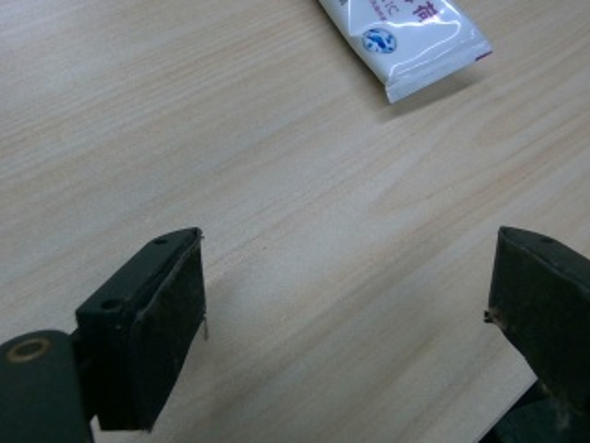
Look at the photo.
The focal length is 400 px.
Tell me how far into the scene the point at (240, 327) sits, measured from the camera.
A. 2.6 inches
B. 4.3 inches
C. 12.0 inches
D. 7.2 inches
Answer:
B
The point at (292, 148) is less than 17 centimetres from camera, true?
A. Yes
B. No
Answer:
A
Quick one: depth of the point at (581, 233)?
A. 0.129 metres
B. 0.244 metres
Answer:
A
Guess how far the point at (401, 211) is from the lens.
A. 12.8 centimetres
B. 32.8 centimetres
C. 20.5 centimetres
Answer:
A
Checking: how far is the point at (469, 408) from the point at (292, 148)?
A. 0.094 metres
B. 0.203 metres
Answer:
A
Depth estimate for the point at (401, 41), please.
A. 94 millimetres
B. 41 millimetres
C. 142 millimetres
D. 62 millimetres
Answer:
C
